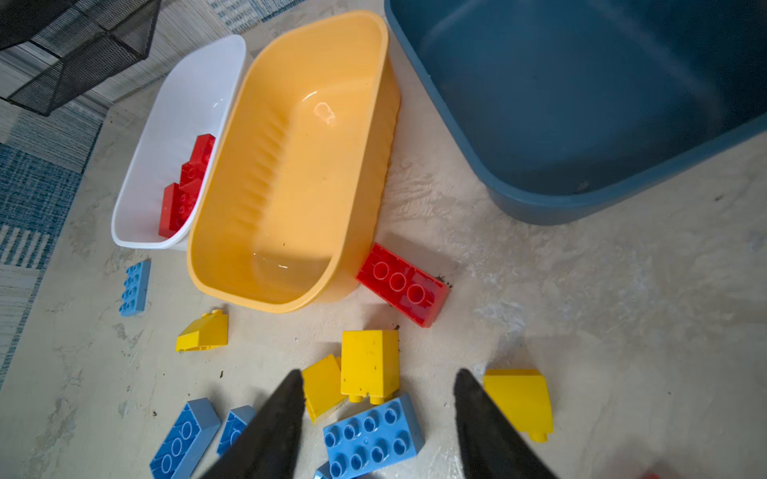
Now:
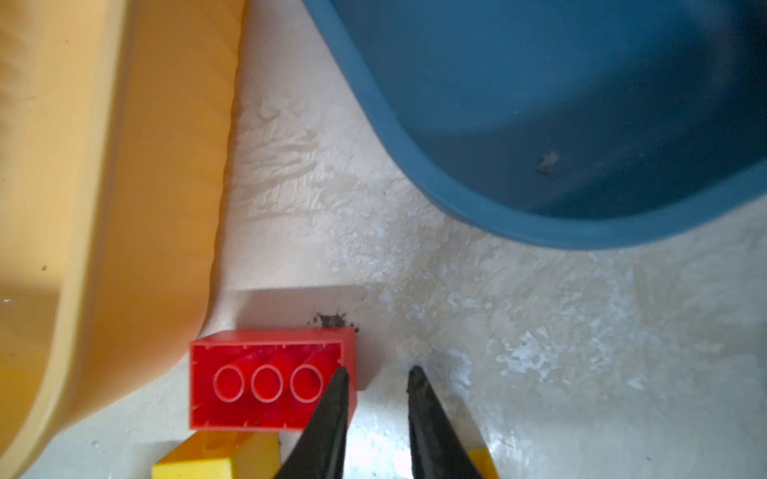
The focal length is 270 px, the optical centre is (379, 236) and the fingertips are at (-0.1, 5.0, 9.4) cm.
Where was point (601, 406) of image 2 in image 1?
[627, 350]
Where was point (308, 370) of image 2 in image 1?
[419, 288]
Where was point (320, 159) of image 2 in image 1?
[434, 188]
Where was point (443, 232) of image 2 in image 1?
[510, 230]
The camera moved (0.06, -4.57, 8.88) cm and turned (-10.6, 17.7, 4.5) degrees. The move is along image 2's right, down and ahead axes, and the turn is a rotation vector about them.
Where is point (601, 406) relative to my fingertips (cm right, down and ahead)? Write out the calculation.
Same point in image 1: (627, 350)
Lens distortion: small
Without the rotation = (627, 350) rotated by (10.6, -17.7, -4.5) degrees = (501, 267)
Disparity in y = 267 - 406 = -139 px
Pixels from centre = 267 - 236 = 31 px
Depth = (focal length * move down - pixels from centre * move ahead) / disparity = (270 * (-4.57) - 31 * 8.88) / (-139) = (-1233.9 - 275.28) / (-139) = -1509.18 / (-139) = 10.9 cm
Right of the camera ~ 9.0 cm
Down from the camera ~ 6.5 cm
From the fingertips = (right, down, depth) - fingertips = (9.0, 6.5, 10.9) - (-0.1, 5.0, 9.4) = (9.1, 1.5, 1.5) cm
Would the fingertips close on that exact spot? no
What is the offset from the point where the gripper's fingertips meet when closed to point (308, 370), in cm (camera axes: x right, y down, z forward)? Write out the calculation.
Same point in image 1: (419, 288)
Lens distortion: small
Without the rotation = (419, 288) rotated by (10.6, -17.7, -4.5) degrees = (337, 237)
Disparity in y = 237 - 370 = -133 px
Pixels from centre = 237 - 236 = 1 px
Depth = (focal length * move down - pixels from centre * move ahead) / disparity = (270 * (-4.57) - 1 * 8.88) / (-133) = (-1233.9 - 8.88) / (-133) = -1242.78 / (-133) = 9.3 cm
Right of the camera ~ -2.4 cm
Down from the camera ~ 4.4 cm
From the fingertips = (right, down, depth) - fingertips = (-2.4, 4.4, 9.3) - (-0.1, 5.0, 9.4) = (-2.3, -0.6, -0.1) cm
Would the fingertips close on that exact spot? maybe
